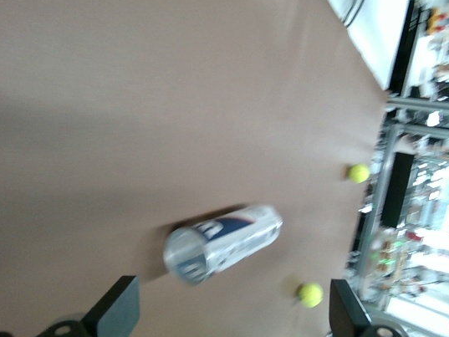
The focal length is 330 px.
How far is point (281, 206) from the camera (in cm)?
73.3
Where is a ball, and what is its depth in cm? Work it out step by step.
Pixel: (308, 292)
Edge pixels: (297, 295), (322, 295)
Size in the image = 322 - 297 = 25 px
Physical size ~ 7.6 cm
Distance = focal length * physical size / size in the image = 330 * 7.6 / 25 = 100.3 cm
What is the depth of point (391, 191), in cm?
204.0
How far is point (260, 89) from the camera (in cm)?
55.2
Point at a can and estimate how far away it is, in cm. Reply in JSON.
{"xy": [199, 250], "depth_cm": 41.9}
